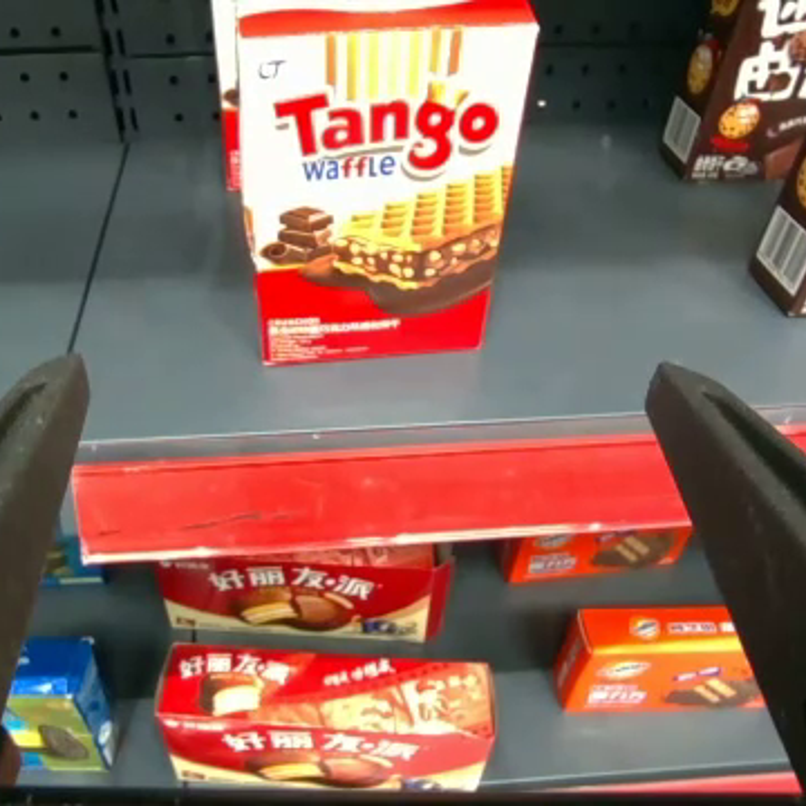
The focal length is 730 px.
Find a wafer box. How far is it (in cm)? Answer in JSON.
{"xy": [381, 79], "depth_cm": 23.9}
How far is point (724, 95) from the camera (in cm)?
39.2
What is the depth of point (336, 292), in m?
0.292
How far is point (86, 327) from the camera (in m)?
0.331
